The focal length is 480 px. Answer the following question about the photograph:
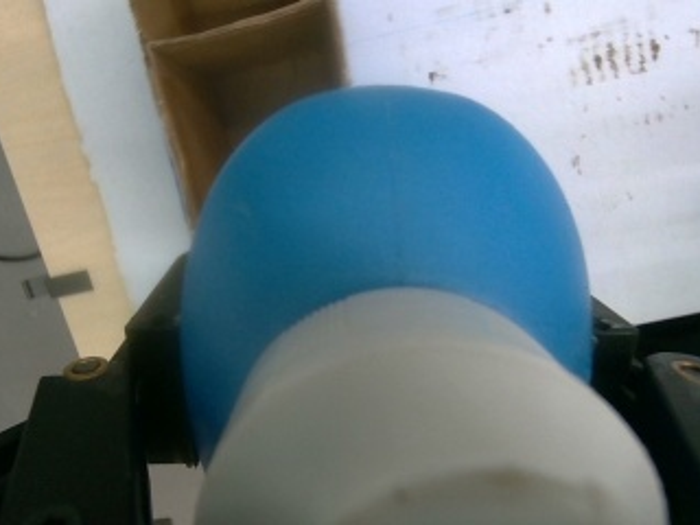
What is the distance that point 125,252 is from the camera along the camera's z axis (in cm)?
42.8

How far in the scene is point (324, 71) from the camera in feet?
1.273

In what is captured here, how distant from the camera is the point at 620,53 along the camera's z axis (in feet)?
1.333

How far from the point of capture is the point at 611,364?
0.094m

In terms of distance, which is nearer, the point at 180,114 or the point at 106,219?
the point at 180,114

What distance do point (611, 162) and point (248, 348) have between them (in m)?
0.437

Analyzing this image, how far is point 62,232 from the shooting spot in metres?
0.429

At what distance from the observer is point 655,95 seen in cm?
41.7

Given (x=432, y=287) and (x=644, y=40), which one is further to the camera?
(x=644, y=40)

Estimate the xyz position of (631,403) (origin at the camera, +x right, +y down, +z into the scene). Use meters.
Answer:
(0.051, 0.026, 0.090)

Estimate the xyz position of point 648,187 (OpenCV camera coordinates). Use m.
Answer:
(0.259, -0.066, 0.435)

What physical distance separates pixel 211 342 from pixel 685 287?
19.80 inches

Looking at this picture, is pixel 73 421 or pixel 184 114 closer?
pixel 73 421

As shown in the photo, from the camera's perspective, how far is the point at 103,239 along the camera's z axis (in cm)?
43.0

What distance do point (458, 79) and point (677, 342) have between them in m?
0.384

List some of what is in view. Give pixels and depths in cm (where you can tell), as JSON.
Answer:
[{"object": "white mat", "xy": [677, 187], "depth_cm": 43.7}, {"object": "white cap", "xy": [425, 438]}]

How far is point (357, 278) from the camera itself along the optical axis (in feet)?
0.245

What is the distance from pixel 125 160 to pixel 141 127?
0.107 ft
